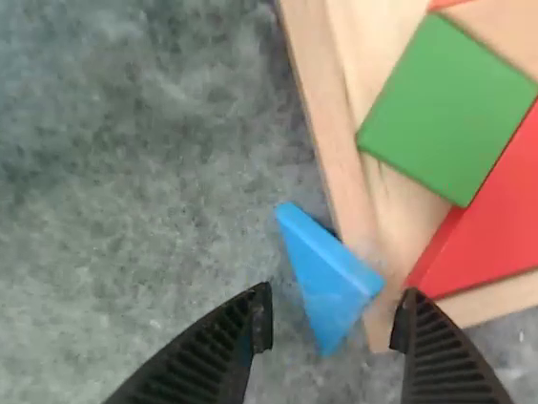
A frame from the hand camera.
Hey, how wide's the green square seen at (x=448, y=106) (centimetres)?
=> About 4 cm.
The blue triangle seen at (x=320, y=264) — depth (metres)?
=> Estimated at 0.12 m.
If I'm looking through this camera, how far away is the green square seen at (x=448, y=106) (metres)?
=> That's 0.12 m.
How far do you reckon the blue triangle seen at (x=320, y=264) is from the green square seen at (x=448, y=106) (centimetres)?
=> I'd say 6 cm.
